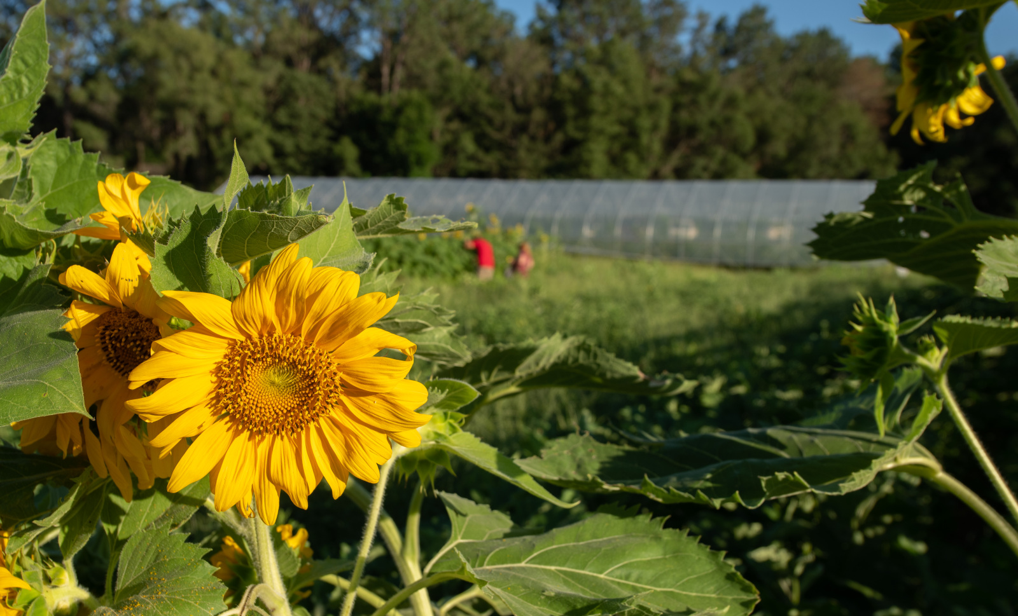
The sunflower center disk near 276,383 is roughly 2.4 inches across.
